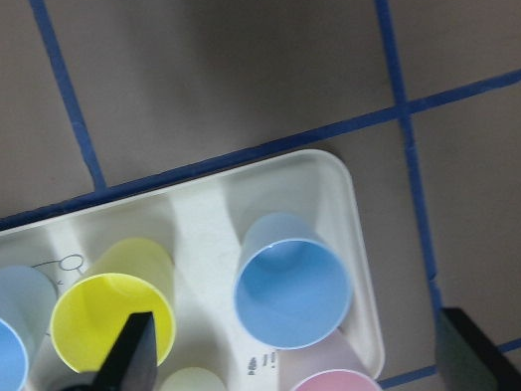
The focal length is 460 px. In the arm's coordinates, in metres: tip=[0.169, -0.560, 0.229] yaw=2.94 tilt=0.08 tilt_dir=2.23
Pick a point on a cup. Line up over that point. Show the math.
Cup: pixel (131, 291)
Spot straight below the gripper: (260, 185)
Gap right in the picture: about -0.101 m
Gap up in the picture: about -0.075 m
Picture right, in the arm's axes = (cos(yaw), sin(yaw)) = (cos(2.94), sin(2.94)) = (-0.980, 0.200)
Picture up, in the arm's axes = (-sin(yaw), cos(yaw)) = (-0.200, -0.980)
Move = gap right * picture right + gap up * picture up = -0.101 * (-0.980, 0.200) + (-0.075) * (-0.200, -0.980) = (0.114, 0.053) m
Goal = tip + move = (0.169, -0.560) + (0.114, 0.053) = (0.283, -0.507) m
Distance to move = sqrt(0.114^2 + 0.053^2) = 0.126 m
Lined up before moving (within 0.02 m)? 0.126 >= 0.02, so no
